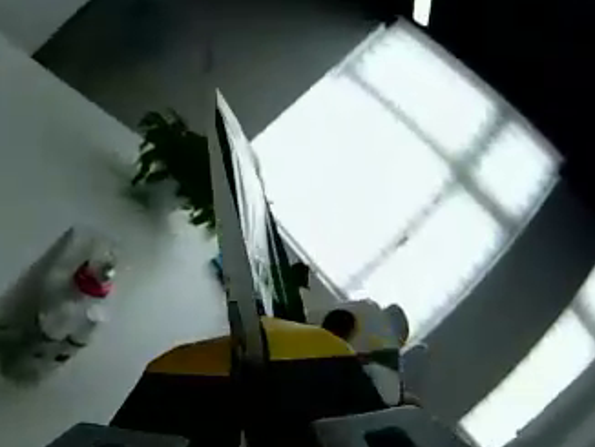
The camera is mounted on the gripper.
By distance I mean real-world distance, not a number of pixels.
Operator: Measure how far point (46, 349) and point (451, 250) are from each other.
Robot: 242cm.
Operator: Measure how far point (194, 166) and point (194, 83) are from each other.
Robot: 198cm.
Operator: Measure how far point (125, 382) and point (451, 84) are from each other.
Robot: 274cm.
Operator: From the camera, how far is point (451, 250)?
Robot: 238cm.
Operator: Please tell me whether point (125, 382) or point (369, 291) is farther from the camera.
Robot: Point (369, 291).
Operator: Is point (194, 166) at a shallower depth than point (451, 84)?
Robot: Yes.
